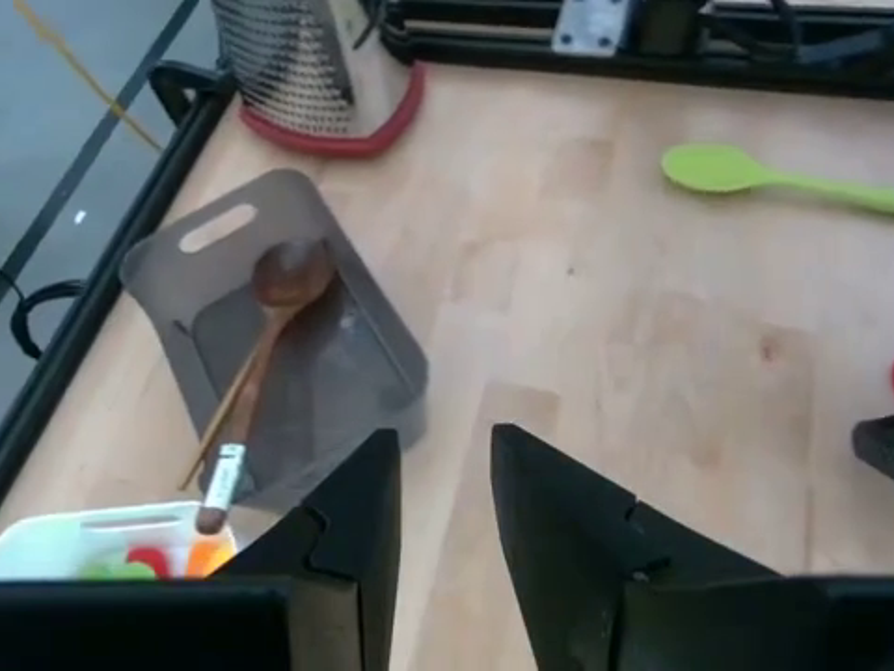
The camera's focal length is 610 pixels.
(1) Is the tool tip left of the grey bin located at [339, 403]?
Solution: no
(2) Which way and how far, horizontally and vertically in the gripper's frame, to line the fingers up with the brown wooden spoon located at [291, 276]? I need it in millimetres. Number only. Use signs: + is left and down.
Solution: [73, 42]
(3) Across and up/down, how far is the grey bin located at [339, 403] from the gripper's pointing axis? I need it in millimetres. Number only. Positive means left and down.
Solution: [40, 120]
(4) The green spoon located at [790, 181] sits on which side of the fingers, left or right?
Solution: right
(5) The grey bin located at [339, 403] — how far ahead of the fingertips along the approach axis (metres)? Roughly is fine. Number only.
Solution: 0.27
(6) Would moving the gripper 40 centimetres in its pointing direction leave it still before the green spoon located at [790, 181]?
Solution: no
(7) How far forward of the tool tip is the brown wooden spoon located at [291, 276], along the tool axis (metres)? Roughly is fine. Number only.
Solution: 0.30
